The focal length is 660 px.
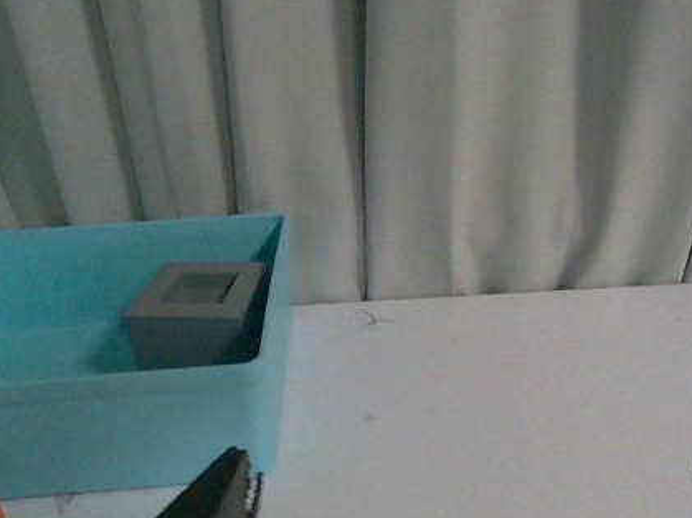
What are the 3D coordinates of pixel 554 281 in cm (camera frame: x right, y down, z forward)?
(21.6, 2.3, 66.9)

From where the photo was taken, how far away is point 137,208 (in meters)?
0.624

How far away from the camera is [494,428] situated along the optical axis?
1.598 ft

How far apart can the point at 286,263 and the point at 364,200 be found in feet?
0.309

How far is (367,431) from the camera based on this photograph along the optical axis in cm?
49.4

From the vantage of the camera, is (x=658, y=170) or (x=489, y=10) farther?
(x=658, y=170)

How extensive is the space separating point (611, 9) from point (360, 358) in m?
0.359

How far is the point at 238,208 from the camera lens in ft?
2.023

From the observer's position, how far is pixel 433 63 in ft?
1.738

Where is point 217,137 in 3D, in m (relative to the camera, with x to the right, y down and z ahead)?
(-0.109, -0.103, 0.581)

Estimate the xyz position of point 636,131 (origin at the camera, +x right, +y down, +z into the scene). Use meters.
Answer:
(0.257, -0.113, 0.570)

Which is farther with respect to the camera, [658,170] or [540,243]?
[540,243]

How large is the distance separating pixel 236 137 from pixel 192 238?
10.2cm

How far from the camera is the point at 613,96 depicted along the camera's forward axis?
1.854 ft

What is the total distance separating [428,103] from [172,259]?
270 mm

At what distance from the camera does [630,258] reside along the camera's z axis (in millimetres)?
648

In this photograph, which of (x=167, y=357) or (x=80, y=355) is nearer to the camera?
(x=167, y=357)

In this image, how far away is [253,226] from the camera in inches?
23.69

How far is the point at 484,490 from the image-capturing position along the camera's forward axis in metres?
0.432

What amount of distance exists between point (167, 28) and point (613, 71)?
14.32 inches

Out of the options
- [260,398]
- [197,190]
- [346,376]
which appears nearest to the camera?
[260,398]

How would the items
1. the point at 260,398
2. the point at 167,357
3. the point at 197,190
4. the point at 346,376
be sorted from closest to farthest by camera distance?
the point at 260,398 → the point at 167,357 → the point at 346,376 → the point at 197,190

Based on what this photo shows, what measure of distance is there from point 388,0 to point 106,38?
0.225 m
